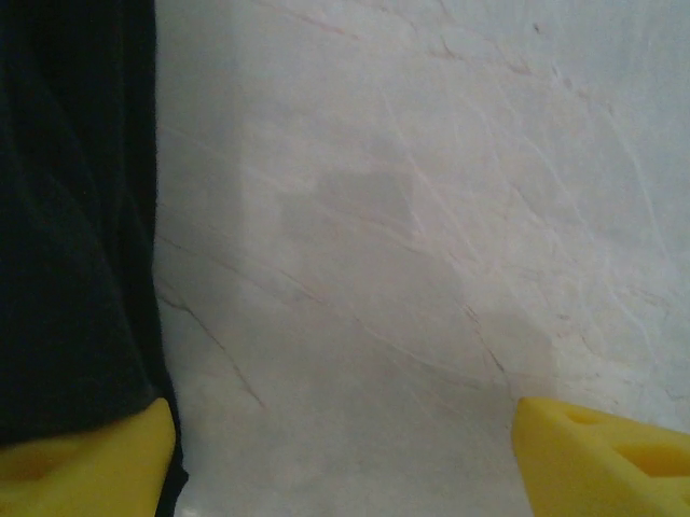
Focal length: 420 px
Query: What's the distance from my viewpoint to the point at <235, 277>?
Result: 92 millimeters
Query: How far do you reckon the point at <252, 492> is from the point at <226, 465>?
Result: 9 millimeters
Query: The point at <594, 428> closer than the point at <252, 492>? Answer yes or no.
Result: yes
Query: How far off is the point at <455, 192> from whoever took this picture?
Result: 90 millimeters
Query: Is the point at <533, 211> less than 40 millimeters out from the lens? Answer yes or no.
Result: no
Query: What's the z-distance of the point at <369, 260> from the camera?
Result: 92 millimeters
